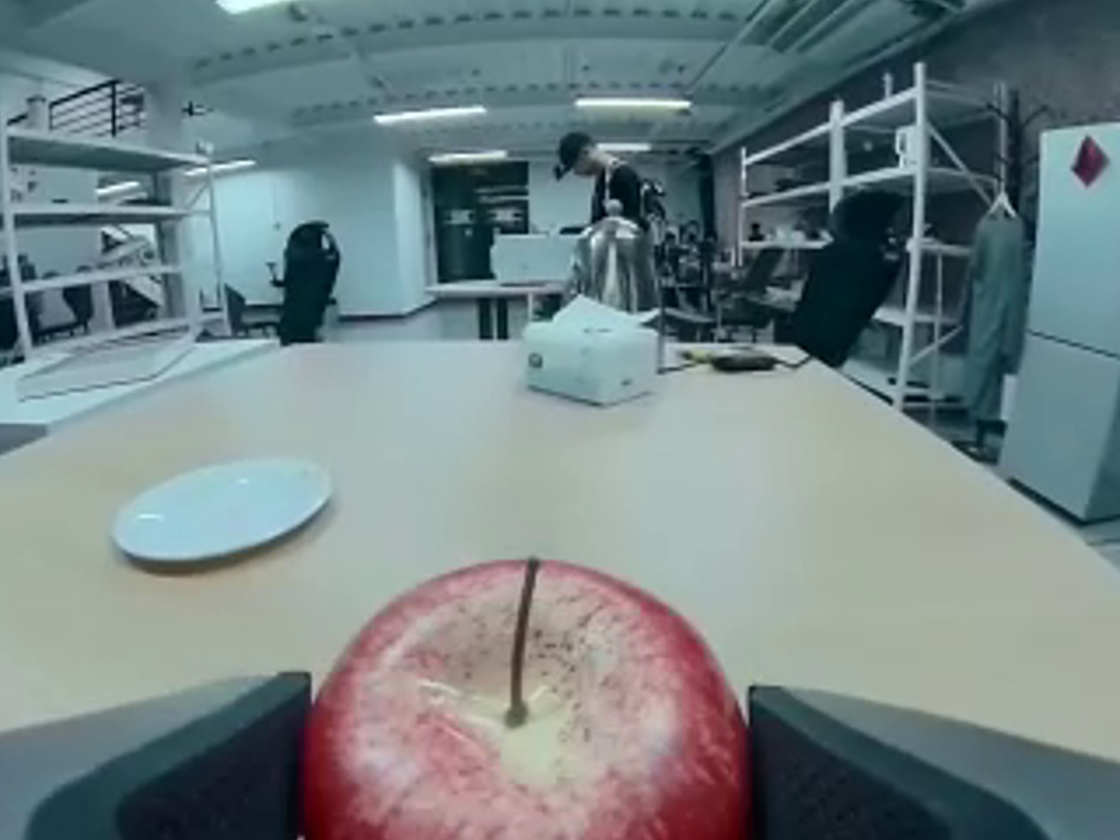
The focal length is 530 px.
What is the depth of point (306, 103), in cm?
465.0
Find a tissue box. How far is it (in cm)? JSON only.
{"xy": [593, 351], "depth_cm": 55.2}
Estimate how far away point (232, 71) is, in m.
3.593
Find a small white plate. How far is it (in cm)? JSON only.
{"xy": [215, 512], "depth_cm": 34.0}
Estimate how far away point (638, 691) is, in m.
0.066
